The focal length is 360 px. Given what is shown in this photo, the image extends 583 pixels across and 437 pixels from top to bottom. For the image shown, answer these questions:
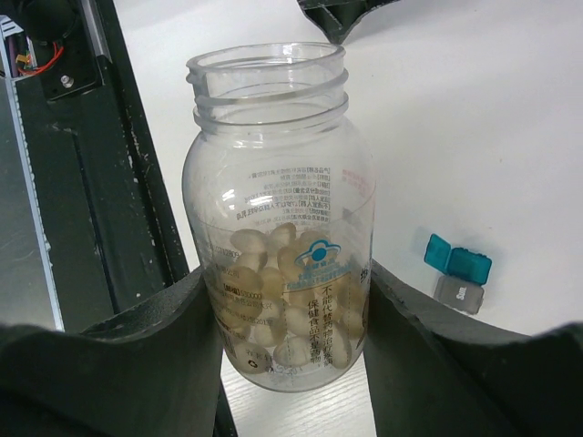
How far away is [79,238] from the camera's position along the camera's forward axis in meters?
0.40

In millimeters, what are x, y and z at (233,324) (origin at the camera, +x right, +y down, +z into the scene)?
(-17, 29, 99)

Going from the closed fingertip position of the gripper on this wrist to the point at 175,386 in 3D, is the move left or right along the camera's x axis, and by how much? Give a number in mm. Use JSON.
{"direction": "left", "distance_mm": 26}

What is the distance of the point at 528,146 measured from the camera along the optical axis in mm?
378

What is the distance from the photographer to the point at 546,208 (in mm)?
365

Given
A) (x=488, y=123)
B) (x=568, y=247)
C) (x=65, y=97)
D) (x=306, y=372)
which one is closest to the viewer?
(x=306, y=372)

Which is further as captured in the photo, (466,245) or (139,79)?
(139,79)

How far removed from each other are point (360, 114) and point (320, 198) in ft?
1.15

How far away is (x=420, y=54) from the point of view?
16.06 inches

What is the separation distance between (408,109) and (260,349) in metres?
0.36

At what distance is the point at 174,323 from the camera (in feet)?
0.26

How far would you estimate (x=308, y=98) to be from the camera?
73mm

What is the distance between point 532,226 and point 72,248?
1.630 ft

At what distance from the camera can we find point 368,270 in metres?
0.12

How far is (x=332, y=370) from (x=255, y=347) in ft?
0.09

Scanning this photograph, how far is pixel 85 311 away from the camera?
0.38 m

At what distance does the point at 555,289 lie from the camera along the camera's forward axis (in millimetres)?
350

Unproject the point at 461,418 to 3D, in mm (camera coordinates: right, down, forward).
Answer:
(28, 34, 61)

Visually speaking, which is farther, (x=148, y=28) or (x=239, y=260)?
(x=148, y=28)

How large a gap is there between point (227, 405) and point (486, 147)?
15.15 inches

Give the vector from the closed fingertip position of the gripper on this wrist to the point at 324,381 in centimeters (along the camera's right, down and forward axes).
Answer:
(1.0, 3.3, -3.8)

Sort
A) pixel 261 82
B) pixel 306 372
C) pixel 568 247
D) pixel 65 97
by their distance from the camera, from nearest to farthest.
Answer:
pixel 261 82, pixel 306 372, pixel 568 247, pixel 65 97

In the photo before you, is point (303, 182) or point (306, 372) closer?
point (303, 182)

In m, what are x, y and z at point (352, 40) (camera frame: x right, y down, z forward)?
(0.068, -0.213, 0.418)

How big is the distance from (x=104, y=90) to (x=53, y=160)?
0.10 m

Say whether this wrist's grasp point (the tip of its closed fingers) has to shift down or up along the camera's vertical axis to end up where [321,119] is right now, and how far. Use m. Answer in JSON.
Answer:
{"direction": "up", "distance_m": 0.038}

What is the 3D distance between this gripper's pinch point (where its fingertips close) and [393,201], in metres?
0.26
